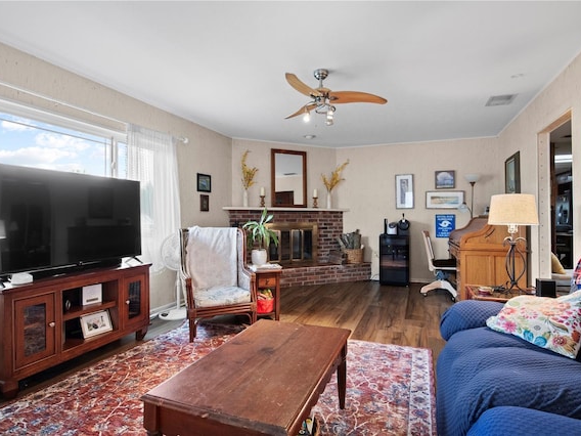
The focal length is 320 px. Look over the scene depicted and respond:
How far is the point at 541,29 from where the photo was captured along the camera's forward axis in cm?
209

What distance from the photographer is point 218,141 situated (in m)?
4.86

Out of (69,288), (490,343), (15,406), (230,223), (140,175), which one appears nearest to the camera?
(490,343)

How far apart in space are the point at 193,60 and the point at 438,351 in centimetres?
313

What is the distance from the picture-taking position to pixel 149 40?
2290 millimetres

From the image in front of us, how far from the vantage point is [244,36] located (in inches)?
87.6

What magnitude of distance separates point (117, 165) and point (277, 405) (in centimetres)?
301

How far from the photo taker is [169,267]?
140 inches

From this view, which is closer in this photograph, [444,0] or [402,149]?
[444,0]

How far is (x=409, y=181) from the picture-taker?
536 centimetres

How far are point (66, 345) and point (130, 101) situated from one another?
7.74 ft

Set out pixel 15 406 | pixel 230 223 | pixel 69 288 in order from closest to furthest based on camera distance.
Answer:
pixel 15 406 → pixel 69 288 → pixel 230 223

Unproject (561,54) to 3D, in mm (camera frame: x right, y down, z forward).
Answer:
(2109, -1271, 2410)

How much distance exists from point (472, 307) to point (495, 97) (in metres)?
2.52

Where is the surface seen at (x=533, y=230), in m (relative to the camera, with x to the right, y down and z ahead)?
(2.61, 0.14, 3.33)

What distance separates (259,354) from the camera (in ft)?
5.24

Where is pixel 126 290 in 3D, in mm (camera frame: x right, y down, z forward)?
(-1433, 631, 2796)

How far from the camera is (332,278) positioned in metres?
5.34

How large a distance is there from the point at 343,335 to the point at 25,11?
2777mm

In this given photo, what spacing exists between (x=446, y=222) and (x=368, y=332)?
295 centimetres

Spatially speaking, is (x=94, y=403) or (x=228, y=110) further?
(x=228, y=110)

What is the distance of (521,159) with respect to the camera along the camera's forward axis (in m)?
3.73

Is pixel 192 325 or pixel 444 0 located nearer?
pixel 444 0
